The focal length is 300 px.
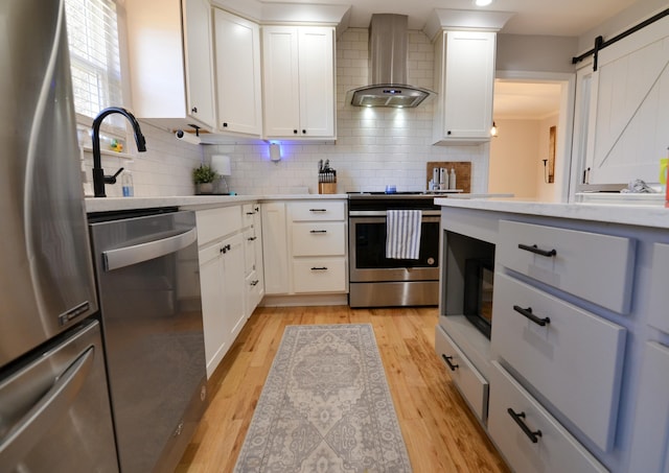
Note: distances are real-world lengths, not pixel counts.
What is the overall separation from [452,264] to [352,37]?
2599mm

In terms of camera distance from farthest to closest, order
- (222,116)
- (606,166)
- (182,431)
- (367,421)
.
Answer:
1. (606,166)
2. (222,116)
3. (367,421)
4. (182,431)

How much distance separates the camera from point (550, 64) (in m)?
3.20

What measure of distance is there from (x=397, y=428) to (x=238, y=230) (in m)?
1.40

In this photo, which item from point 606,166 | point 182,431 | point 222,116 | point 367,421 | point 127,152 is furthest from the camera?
point 606,166

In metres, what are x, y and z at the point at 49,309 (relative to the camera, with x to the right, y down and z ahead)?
(-0.49, 0.13, 0.52)

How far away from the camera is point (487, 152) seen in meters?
3.22

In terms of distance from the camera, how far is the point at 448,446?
1.16 metres

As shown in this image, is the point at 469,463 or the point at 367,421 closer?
the point at 469,463

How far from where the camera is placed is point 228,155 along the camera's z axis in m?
3.03

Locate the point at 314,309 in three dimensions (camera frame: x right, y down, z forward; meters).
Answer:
(-0.18, 0.65, 2.67)

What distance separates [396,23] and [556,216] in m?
2.79

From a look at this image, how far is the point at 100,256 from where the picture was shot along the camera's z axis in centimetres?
67

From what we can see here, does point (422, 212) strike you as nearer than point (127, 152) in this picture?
No

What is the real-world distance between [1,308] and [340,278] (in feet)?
7.50

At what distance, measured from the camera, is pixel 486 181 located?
3.26m

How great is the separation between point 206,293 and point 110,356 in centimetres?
66

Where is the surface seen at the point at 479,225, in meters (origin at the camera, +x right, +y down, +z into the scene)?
(0.57, -0.05, 1.19)

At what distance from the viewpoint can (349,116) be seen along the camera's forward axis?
3100 mm

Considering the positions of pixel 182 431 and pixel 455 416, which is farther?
pixel 455 416

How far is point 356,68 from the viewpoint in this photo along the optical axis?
9.92 ft

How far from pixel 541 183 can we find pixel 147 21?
7.26 meters

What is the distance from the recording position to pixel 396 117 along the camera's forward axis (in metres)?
3.12
